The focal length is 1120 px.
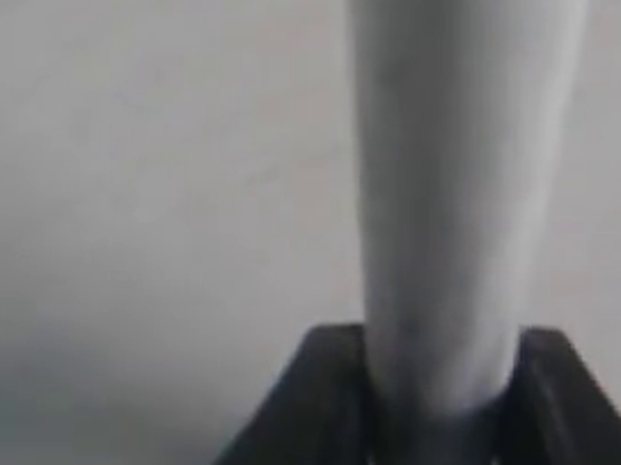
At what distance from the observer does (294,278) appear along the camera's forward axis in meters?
0.16

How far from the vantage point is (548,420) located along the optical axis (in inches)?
3.74

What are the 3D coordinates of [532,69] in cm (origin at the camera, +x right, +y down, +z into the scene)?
(2.1, -1.5, 10.4)

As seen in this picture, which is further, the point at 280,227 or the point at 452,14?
the point at 280,227

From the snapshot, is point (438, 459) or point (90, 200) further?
point (90, 200)

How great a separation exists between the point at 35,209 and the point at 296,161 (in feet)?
0.11

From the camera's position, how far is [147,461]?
170mm

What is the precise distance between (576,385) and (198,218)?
0.07m

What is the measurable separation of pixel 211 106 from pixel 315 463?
0.07 meters

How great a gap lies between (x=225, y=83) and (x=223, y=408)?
5.0cm

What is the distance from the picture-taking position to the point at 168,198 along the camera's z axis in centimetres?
15.0

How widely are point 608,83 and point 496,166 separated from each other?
4.3cm

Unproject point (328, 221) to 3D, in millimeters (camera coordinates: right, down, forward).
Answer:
(2, -2, 152)

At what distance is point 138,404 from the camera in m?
0.17

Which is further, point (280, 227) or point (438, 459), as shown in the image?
point (280, 227)

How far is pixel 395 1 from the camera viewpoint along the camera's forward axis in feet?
0.33

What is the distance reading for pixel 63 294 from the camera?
0.512ft

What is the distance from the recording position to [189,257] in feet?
0.51

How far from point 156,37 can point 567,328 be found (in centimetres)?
7.1

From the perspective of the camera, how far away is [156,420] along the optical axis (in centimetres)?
16.7

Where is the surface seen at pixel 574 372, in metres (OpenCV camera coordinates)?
(0.024, 0.013, 0.105)
